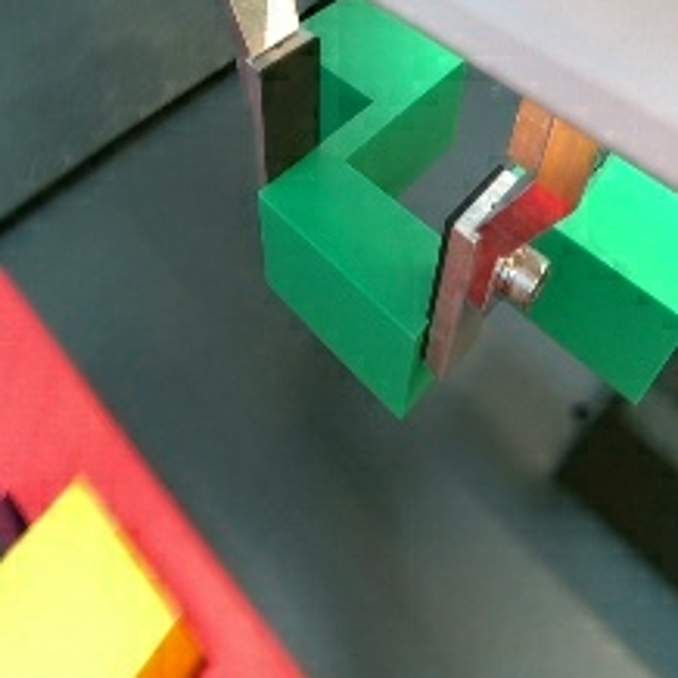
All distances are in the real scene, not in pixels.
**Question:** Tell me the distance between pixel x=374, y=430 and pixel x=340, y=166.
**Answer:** My estimate is 8.8cm.

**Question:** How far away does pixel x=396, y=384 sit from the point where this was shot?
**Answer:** Looks like 15.3cm.

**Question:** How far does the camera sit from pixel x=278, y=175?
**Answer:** About 16.9cm.

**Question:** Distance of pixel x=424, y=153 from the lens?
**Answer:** I'd say 21.5cm.

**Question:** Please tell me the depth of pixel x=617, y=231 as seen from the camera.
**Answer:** Close to 16.2cm.

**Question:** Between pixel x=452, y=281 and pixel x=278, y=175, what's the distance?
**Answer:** Straight line: 7.5cm.

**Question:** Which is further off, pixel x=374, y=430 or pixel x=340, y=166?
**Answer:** Pixel x=374, y=430 is the more distant one.

